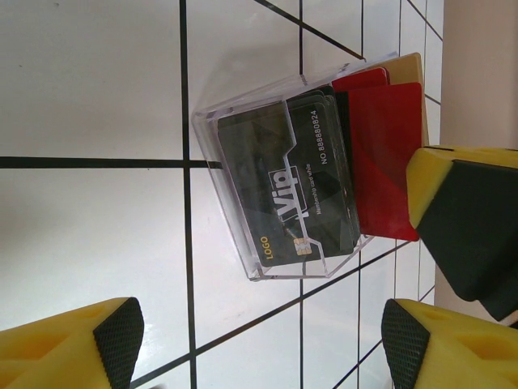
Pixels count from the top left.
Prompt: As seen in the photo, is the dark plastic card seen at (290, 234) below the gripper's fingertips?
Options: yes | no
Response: no

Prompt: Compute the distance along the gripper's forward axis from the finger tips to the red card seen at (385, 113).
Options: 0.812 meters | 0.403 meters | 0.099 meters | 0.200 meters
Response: 0.099 meters

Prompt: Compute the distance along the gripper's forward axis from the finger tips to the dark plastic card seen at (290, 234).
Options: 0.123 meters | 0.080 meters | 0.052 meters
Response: 0.080 meters

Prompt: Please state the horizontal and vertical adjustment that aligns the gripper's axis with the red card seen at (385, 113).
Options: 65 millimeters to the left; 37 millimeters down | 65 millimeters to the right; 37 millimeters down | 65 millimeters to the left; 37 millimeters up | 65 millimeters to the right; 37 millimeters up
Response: 65 millimeters to the right; 37 millimeters up

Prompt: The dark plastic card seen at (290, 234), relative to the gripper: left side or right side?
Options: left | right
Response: right

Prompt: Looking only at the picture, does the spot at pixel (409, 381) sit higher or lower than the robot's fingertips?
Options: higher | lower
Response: lower

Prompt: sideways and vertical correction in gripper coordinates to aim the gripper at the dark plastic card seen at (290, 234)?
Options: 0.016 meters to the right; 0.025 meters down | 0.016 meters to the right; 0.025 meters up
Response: 0.016 meters to the right; 0.025 meters down

